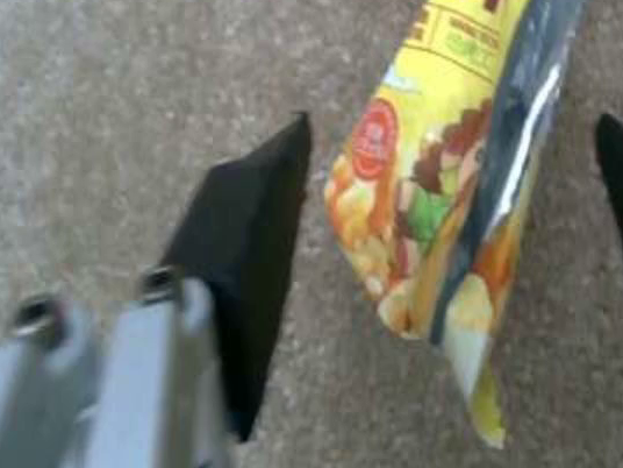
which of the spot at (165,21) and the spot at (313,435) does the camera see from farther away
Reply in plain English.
For the spot at (165,21) versus the spot at (313,435), the deeper object is the spot at (165,21).

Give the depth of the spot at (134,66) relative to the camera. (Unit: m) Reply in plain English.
The spot at (134,66) has a depth from the camera of 0.21 m.

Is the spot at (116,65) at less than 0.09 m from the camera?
no

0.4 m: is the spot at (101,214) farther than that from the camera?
no

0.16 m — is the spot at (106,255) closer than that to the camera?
no

